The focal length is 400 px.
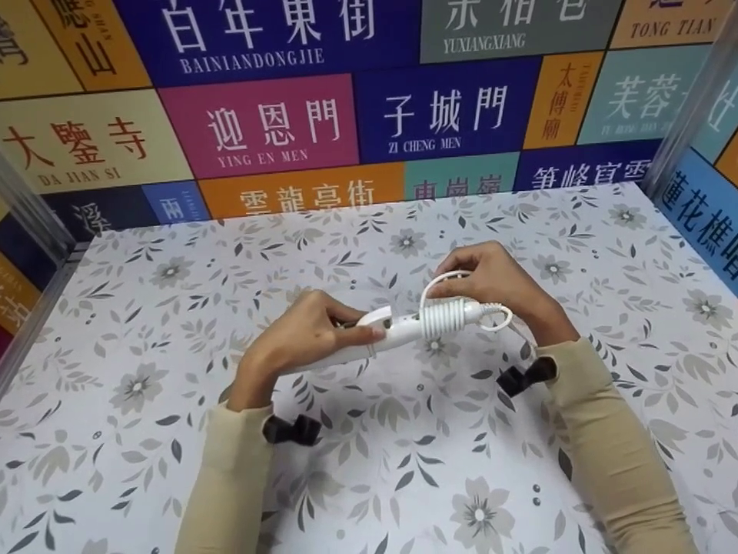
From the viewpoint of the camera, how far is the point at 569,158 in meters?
0.803

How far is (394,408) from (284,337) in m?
0.212

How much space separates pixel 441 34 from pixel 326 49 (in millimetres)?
178

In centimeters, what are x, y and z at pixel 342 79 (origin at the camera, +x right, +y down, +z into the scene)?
(-4.3, -32.1, 66.7)

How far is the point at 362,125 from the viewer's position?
724 millimetres

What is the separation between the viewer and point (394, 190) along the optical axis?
821 millimetres

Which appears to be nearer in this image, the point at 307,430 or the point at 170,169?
the point at 307,430

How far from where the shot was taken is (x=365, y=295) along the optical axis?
667 mm

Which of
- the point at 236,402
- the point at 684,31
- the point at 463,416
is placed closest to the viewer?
the point at 236,402

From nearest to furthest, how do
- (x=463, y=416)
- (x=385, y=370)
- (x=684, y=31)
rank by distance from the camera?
(x=463, y=416) → (x=385, y=370) → (x=684, y=31)

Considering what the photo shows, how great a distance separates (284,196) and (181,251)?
0.220 meters

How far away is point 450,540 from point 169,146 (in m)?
0.736

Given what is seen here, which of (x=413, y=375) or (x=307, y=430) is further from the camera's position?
(x=413, y=375)

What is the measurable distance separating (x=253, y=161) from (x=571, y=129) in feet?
1.963

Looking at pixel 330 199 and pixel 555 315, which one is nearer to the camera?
pixel 555 315

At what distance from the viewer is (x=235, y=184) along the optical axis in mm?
792

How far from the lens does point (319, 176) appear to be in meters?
0.792

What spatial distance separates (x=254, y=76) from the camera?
0.649m

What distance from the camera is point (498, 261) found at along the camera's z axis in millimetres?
442

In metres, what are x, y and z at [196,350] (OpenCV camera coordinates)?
(-0.261, 0.112, 0.621)

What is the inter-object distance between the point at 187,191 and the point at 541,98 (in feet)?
2.213

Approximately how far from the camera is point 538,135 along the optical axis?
75.8 centimetres

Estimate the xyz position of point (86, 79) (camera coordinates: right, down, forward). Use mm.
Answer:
(-431, -300, 640)
